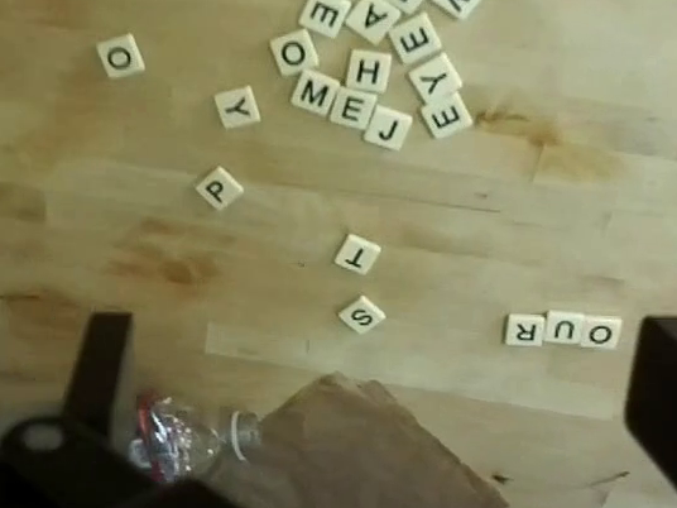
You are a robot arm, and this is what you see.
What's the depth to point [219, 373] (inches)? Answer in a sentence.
From the viewpoint of this photo, point [219, 373] is 21.4 inches away.

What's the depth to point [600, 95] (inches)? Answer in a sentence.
From the viewpoint of this photo, point [600, 95] is 17.5 inches away.

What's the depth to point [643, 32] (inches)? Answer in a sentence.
From the viewpoint of this photo, point [643, 32] is 16.9 inches away.

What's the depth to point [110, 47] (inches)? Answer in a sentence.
From the viewpoint of this photo, point [110, 47] is 17.2 inches away.

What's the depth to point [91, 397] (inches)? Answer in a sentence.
From the viewpoint of this photo, point [91, 397] is 4.9 inches away.

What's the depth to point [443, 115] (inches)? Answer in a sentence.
From the viewpoint of this photo, point [443, 115] is 17.6 inches away.

